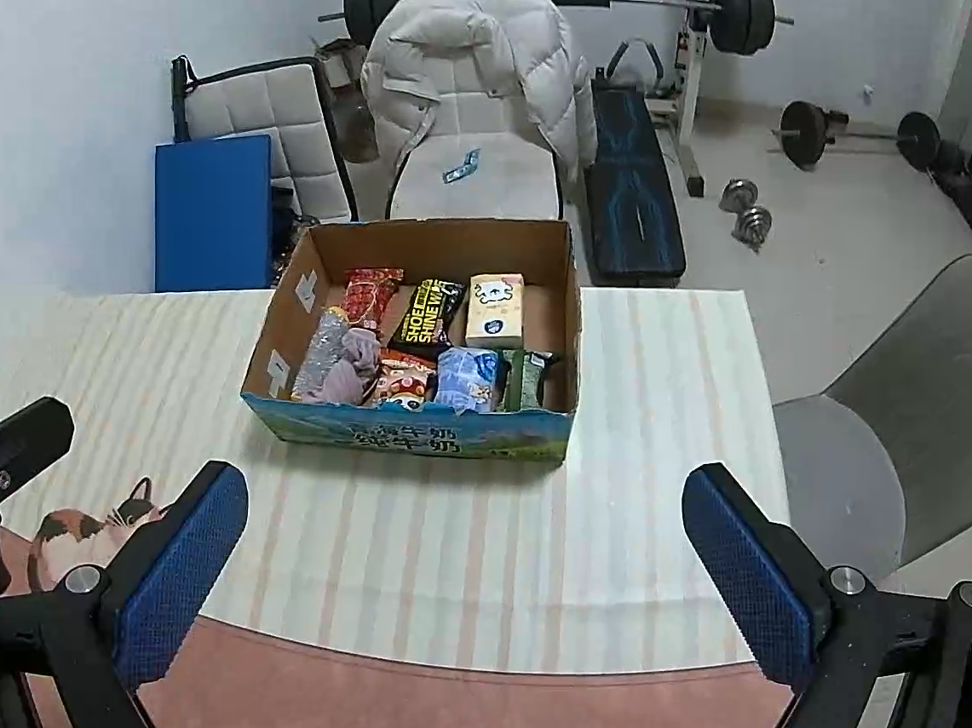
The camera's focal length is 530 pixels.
Question: Is the tissue pack at (495, 309) too wide for the fingers, given they open to 8 cm? Format: JSON
Answer: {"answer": false}

Question: So if the blue packet at (468, 381) were to go to where the tissue pack at (495, 309) is, what's that move in the camera's left/right, up/down and forward/back? Answer in cm. Use signs: + is right and up and forward. Format: JSON
Answer: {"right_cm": 3.1, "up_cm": 7.5, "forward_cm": 5.1}

